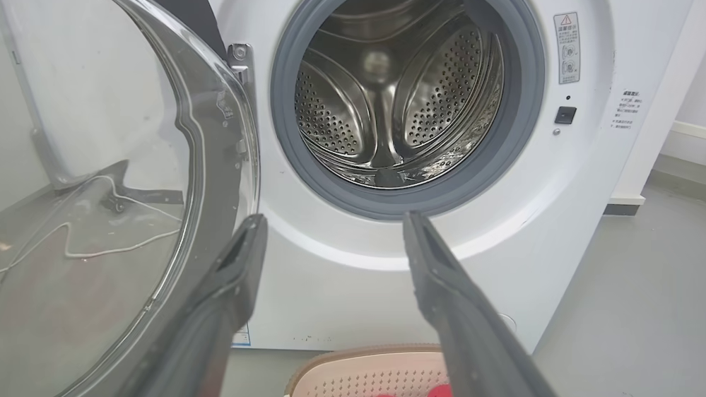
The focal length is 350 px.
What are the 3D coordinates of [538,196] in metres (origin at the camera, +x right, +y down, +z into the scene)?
(0.265, -0.004, 0.502)

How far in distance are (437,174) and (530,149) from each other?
0.131m

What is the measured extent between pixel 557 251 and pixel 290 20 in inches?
19.66

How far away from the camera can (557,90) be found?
43.7 centimetres

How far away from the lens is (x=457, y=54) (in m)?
0.746

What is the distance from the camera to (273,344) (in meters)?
0.628

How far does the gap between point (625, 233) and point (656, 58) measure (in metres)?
0.925

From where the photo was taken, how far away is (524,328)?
62.1 cm

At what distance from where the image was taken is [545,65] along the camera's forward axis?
0.425m

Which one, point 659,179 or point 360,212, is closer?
point 360,212

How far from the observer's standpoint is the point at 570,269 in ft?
1.810

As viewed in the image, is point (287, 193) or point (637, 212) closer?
point (287, 193)

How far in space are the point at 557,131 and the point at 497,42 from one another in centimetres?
14.1

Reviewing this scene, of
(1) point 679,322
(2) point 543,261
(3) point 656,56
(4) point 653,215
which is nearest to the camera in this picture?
(3) point 656,56

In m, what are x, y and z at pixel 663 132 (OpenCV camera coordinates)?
(0.974, -0.208, 1.078)

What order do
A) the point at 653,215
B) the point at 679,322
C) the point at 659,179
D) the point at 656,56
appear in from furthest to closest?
the point at 659,179, the point at 653,215, the point at 679,322, the point at 656,56

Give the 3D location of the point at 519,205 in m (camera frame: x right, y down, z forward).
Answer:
(0.243, 0.011, 0.511)

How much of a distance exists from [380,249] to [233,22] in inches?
14.42

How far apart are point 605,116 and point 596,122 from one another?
0.043ft

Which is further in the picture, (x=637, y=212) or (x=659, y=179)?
(x=659, y=179)

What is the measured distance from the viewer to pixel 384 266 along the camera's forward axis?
1.787ft

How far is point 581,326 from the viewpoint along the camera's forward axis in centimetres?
77.3

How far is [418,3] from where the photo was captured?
2.216 feet
